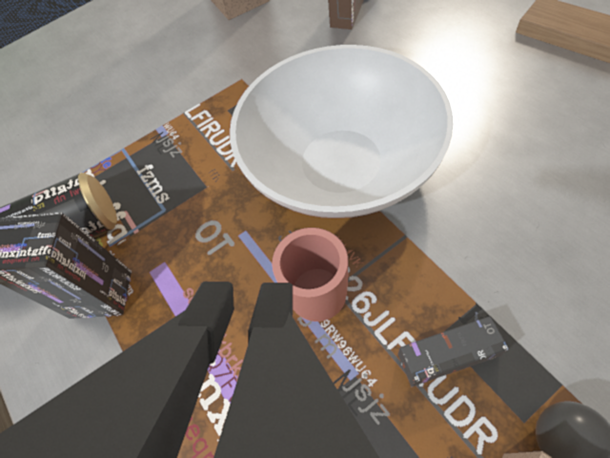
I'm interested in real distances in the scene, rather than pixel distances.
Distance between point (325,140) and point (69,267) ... 9 inches
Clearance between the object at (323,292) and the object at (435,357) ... 2 inches
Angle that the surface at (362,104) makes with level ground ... 38°
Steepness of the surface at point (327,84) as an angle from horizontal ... 47°
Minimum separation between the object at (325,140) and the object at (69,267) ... 5 inches
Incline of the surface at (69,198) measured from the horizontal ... 21°
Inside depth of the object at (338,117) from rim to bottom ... 2 inches
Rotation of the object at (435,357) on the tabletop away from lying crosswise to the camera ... 17°
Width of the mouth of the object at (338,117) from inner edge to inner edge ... 7 inches
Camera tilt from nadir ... 30°
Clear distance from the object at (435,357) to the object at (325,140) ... 4 inches
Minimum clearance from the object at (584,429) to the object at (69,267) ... 12 inches
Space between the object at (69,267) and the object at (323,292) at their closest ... 5 inches
